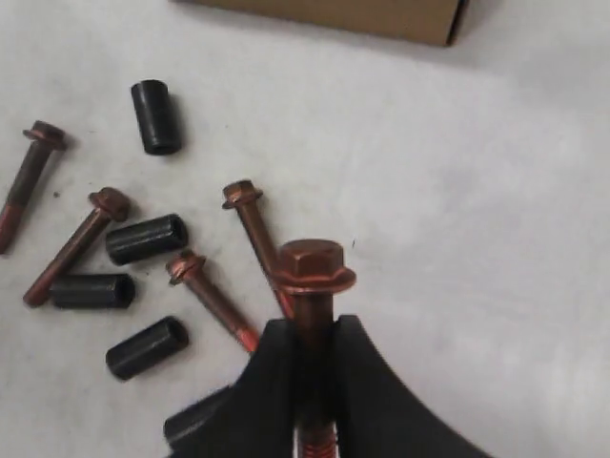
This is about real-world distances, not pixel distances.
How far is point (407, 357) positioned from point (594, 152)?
0.393 ft

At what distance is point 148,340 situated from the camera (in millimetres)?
210

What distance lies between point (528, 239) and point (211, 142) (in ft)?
0.510

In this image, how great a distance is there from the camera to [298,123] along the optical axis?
0.750 feet

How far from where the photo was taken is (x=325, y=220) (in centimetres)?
22.2

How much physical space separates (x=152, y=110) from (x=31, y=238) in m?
0.099

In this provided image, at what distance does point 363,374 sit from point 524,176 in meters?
0.154

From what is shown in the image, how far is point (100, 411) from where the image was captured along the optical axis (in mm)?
234

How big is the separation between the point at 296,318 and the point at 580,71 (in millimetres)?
180

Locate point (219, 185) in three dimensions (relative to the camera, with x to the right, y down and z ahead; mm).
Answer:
(-46, -12, 234)

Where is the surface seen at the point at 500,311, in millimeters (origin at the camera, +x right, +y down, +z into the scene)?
(82, 44, 203)

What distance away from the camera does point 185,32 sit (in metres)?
0.244

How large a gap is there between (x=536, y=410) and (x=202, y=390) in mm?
149

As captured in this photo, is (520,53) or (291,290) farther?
(520,53)

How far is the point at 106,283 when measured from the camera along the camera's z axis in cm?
21.7

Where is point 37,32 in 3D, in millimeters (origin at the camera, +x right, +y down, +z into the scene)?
(-152, -98, 262)

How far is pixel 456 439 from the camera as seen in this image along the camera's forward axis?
66mm

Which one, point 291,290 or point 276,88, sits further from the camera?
point 276,88

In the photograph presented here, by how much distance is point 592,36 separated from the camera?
207mm

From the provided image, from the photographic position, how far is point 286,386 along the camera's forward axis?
0.085 meters
